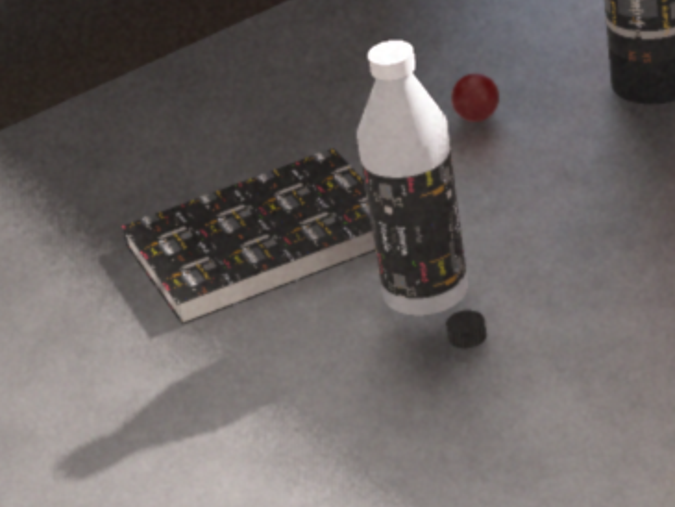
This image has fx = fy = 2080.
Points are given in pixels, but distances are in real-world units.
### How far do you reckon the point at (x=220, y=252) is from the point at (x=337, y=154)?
I get 15 cm.

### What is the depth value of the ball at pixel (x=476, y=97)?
171 cm.

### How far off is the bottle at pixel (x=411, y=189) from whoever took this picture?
Around 146 cm.

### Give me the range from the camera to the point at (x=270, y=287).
About 158 cm from the camera.

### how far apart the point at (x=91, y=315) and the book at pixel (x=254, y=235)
Straight line: 14 cm.

